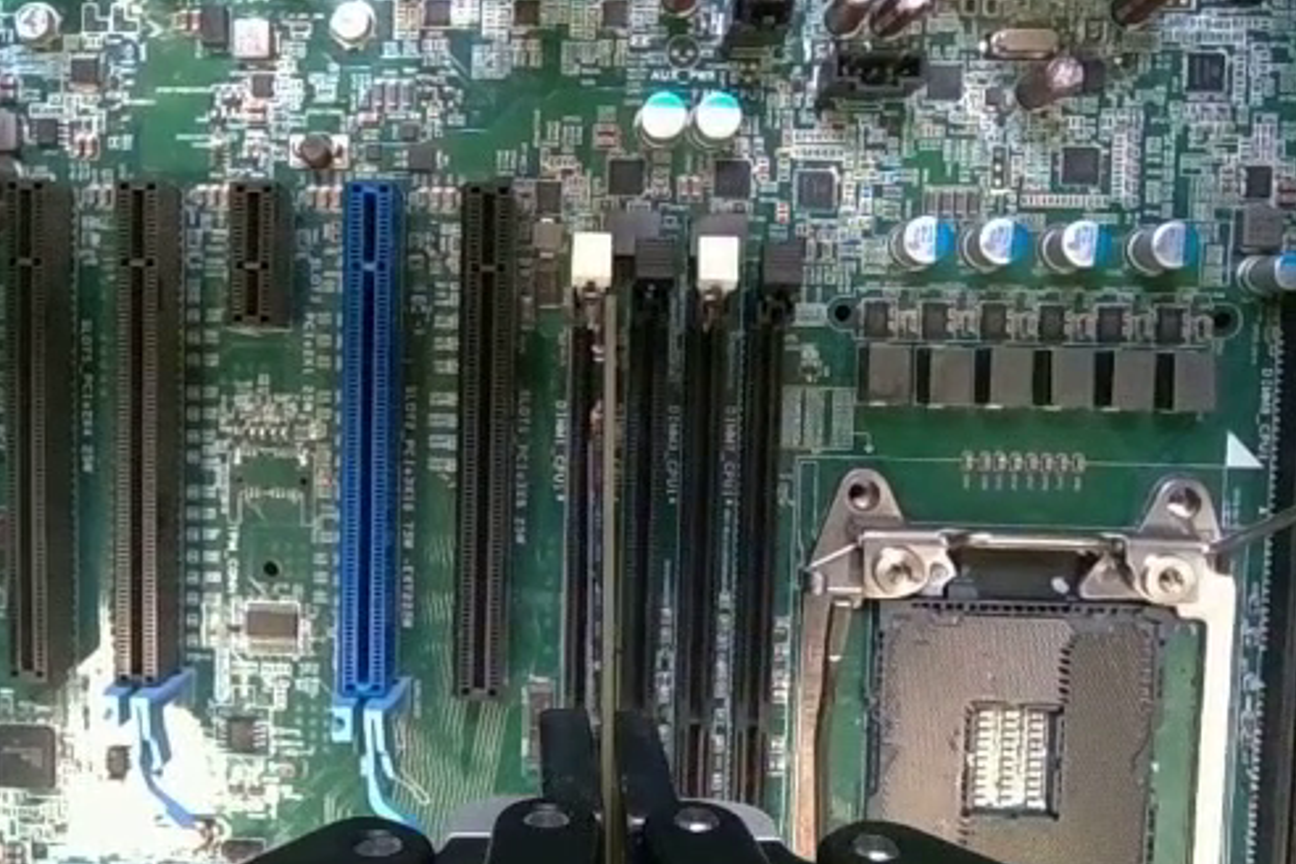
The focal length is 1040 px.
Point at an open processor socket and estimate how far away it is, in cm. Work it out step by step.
Position in the image: (1023, 707)
Edge pixels: (796, 695), (1228, 711)
Apparent size = sqrt((1228 - 796)^2 + (711 - 695)^2) = 432 px
True size: about 7.7 cm
Depth = focal length * true size / apparent size = 1040 * 7.7 / 432 = 18.5 cm
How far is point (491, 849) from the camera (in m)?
0.101
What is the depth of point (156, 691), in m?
0.183
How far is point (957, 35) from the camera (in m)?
0.180
